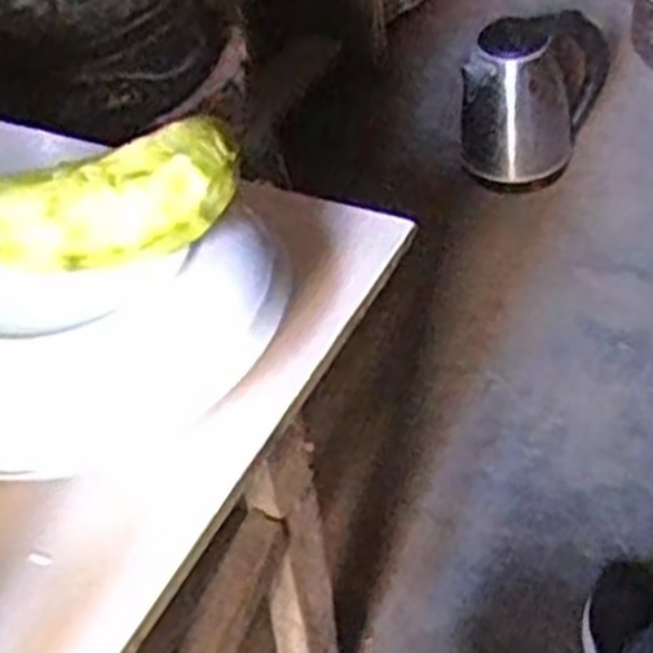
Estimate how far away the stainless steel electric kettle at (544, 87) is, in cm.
140.8
